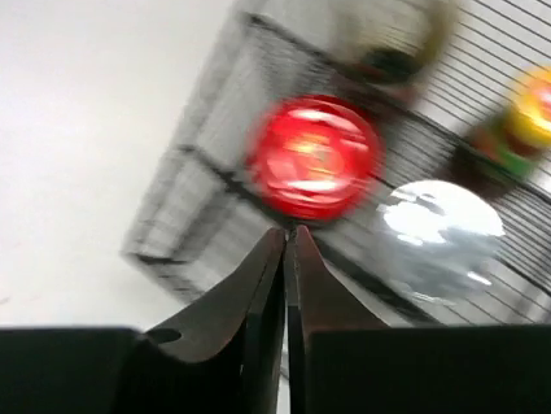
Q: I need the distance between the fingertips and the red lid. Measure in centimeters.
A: 11.2
